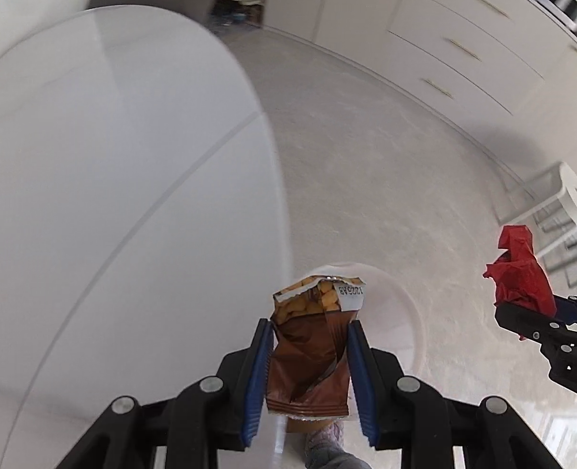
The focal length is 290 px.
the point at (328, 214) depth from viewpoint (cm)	109
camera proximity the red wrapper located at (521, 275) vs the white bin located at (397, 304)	red wrapper
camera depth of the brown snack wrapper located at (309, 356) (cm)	11
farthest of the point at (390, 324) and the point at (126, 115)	point at (390, 324)
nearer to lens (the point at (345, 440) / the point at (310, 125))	point at (345, 440)
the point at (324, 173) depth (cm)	117
